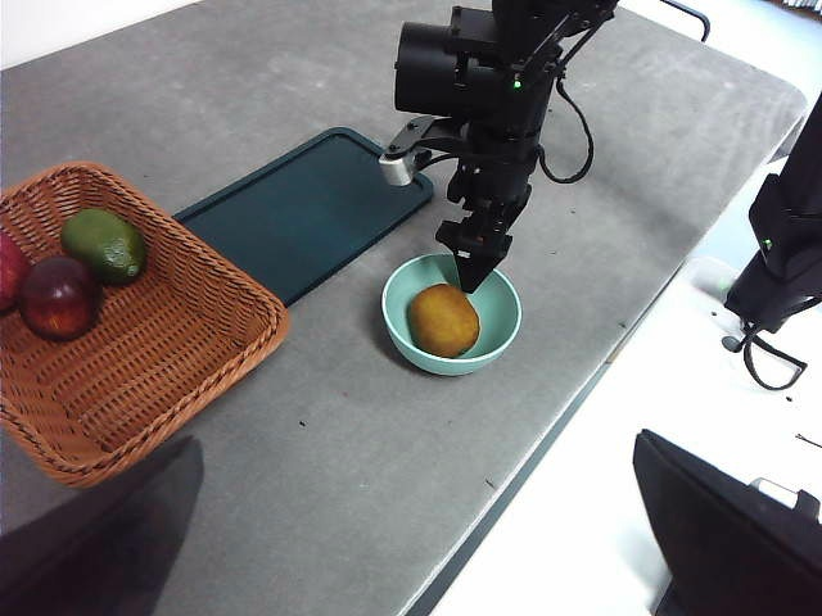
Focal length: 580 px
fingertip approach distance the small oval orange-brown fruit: 14.3 in
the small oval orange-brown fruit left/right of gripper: right
